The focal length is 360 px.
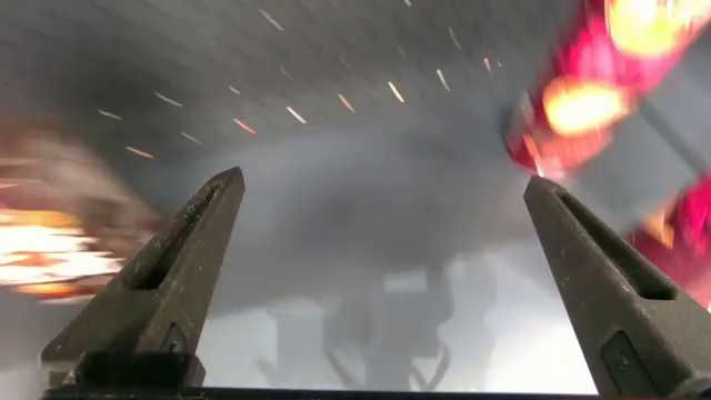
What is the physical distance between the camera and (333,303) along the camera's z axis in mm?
275

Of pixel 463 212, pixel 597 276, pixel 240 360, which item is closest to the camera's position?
pixel 597 276

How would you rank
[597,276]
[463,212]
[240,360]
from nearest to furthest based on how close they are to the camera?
[597,276] → [240,360] → [463,212]

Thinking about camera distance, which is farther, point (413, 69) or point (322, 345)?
point (413, 69)

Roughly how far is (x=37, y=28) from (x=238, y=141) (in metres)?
0.16

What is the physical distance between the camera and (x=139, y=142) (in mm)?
323

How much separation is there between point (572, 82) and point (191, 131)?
1.006ft

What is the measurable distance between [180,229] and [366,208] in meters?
0.23

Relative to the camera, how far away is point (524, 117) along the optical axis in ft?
0.98

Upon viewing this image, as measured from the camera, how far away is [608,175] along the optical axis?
0.33m

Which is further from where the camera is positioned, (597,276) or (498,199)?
(498,199)

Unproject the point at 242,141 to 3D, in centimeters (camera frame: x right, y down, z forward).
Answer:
(-11.1, -6.1, 35.5)

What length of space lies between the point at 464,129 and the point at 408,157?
6.7 centimetres

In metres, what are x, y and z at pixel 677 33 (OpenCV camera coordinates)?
(0.173, -0.092, 0.195)

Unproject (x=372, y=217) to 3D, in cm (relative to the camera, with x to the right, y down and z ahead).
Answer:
(1.4, 1.1, 31.2)

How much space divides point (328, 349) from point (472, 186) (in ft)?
0.61

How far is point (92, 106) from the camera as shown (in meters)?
0.28

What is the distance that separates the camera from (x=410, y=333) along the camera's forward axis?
0.862 feet

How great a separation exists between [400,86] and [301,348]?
24.7cm

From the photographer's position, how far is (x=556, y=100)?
255 millimetres

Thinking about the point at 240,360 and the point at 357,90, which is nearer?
the point at 240,360

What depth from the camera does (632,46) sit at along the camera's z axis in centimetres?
20.3

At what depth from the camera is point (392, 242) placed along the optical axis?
0.30 meters
